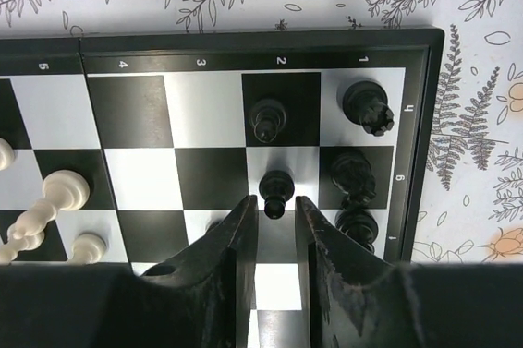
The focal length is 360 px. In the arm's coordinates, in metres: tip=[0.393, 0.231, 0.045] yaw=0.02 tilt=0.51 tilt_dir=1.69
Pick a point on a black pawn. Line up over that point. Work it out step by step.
Black pawn: at (275, 192)
Spot straight below the gripper: (273, 206)
Error right in the image ≈ 0.001 m
Error up in the image ≈ 0.003 m
Image right, in the arm's axes = (cos(yaw), sin(yaw)) = (cos(0.02), sin(0.02)) = (1.000, 0.020)
Image up, in the arm's axes = (-sin(yaw), cos(yaw)) = (-0.020, 1.000)
Move = error right × image right + error up × image up = 0.001 × (1.000, 0.020) + 0.003 × (-0.020, 1.000) = (0.001, 0.003) m
Goal = tip + move = (0.393, 0.231) + (0.001, 0.003) = (0.394, 0.234) m
Distance to move = √(0.001² + 0.003²) = 0.003 m
Lined up before the move (within 0.02 m)? 0.003 < 0.02, so yes
